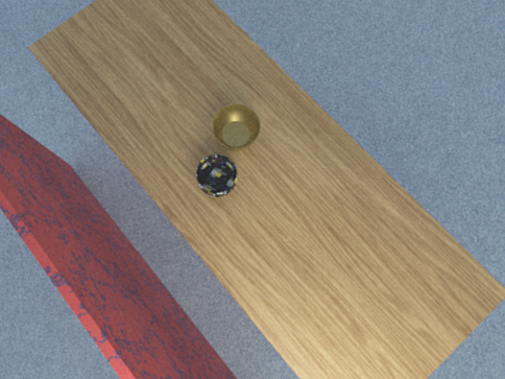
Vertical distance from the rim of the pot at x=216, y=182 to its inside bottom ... 5 cm
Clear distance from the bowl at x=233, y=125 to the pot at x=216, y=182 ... 2 cm
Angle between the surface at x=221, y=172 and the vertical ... 90 degrees
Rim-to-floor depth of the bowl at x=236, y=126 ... 5 cm
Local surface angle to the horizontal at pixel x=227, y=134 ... 2 degrees
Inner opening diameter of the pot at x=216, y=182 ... 10 cm
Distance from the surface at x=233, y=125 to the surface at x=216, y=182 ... 17 cm
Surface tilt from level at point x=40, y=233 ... 90 degrees
